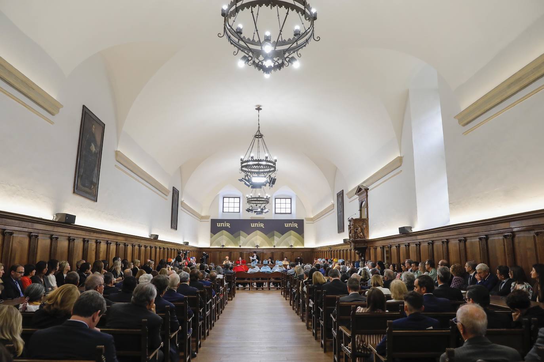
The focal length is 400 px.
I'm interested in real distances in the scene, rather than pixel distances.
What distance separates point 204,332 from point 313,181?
56.8 feet

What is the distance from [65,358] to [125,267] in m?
8.52

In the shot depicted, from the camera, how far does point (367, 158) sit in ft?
48.8

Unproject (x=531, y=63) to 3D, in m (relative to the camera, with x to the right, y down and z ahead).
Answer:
(3.93, -1.78, 5.98)

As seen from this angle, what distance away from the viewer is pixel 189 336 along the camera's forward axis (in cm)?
548

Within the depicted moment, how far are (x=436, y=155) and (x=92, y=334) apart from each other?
9416 mm

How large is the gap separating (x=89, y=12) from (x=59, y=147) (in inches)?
110

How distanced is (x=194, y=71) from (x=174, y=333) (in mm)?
8533

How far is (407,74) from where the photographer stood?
1047cm

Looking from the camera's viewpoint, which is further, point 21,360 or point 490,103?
point 490,103

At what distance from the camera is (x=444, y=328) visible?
4.14 m

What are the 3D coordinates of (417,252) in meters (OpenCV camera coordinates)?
(3.81, 1.87, 10.34)

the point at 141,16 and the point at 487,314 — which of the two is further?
the point at 141,16

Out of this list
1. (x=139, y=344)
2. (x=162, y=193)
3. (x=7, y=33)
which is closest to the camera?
(x=139, y=344)

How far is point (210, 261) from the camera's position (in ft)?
91.6

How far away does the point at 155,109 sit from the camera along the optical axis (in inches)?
484

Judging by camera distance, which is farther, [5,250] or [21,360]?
[5,250]

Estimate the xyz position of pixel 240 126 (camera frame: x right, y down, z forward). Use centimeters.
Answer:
(-137, -237, 1720)

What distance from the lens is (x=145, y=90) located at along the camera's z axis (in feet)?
36.5

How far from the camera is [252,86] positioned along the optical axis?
13125 mm

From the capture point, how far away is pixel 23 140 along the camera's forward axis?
6.96 metres

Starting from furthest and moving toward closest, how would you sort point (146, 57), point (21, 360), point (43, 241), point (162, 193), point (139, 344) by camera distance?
point (162, 193)
point (146, 57)
point (43, 241)
point (139, 344)
point (21, 360)

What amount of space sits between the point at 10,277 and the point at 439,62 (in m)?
8.73
